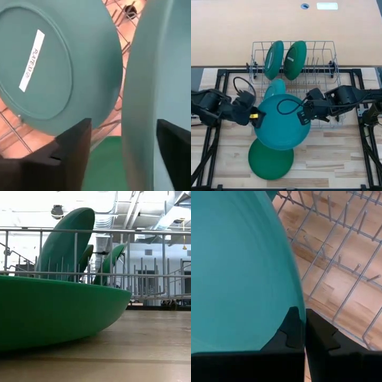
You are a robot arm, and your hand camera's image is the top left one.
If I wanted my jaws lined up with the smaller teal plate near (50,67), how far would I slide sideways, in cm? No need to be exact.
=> Left 8 cm.
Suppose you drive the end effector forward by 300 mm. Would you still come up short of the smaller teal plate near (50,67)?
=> No.
